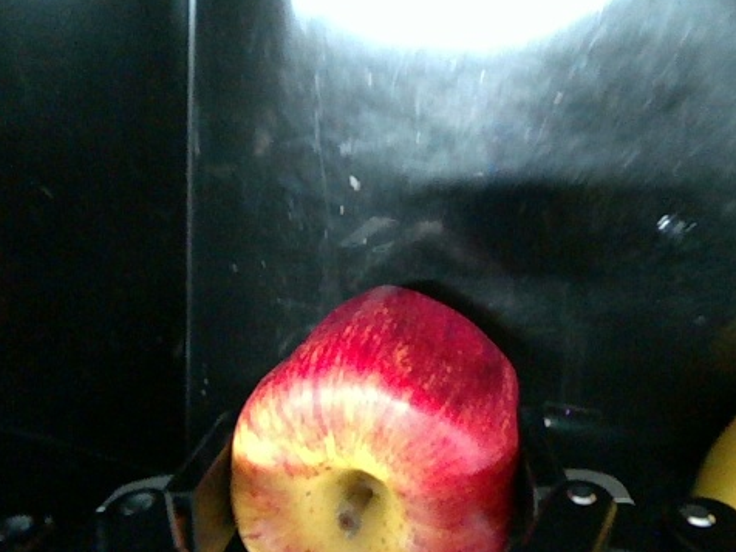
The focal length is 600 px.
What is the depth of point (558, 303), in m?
0.18
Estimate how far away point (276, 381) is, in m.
0.13
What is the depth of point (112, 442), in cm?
17.1
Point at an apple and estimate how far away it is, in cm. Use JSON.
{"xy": [374, 442], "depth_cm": 12.2}
